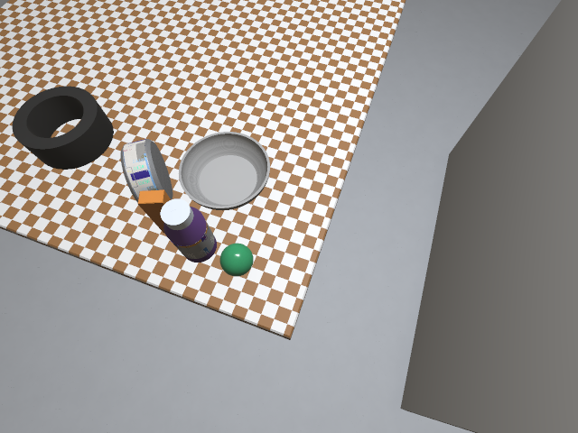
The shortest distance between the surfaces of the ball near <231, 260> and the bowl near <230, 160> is 4.5 centimetres.
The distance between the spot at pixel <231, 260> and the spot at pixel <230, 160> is 16.4 centimetres.
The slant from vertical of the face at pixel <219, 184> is 90°.
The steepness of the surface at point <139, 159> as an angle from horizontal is 10°.
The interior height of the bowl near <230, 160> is 2.8 centimetres.
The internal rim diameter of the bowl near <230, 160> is 11.3 centimetres.
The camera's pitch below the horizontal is 65°.
